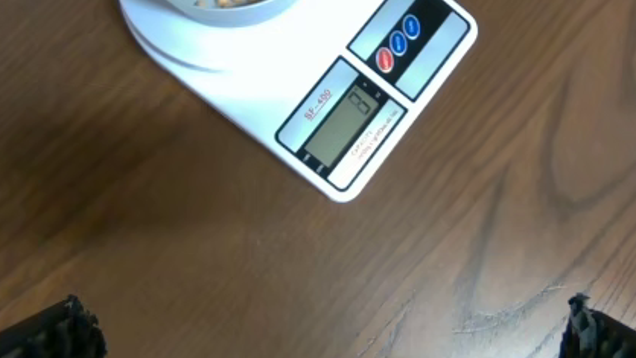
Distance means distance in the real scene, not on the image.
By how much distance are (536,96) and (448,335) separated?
169 millimetres

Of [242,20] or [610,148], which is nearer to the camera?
[242,20]

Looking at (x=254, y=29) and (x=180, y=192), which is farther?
(x=180, y=192)

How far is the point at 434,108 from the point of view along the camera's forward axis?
1.072 feet

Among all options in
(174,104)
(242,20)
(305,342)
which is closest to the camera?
(242,20)

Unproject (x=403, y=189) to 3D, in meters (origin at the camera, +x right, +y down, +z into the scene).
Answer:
(0.056, 0.007, 0.318)

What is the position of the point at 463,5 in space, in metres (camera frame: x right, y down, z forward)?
(0.102, -0.122, 0.339)

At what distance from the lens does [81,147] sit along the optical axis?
319 millimetres

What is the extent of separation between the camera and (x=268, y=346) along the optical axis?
30.3 cm

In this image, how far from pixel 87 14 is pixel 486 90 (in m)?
0.274

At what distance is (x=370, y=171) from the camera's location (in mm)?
305

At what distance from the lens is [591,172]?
322 mm

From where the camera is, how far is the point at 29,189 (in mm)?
314

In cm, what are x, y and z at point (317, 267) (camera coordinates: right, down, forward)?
(0.0, 5.5, 31.0)

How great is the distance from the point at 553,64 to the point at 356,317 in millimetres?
217

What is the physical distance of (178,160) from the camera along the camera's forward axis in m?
0.319

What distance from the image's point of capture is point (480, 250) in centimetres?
31.3

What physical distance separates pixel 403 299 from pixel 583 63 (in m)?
0.205

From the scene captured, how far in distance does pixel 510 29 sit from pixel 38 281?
34.8 centimetres

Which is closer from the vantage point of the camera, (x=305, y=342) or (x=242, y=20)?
(x=242, y=20)

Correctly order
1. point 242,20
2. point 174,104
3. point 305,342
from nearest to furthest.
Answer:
point 242,20 → point 305,342 → point 174,104

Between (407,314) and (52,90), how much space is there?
0.882 ft

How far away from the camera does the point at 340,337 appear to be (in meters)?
0.304
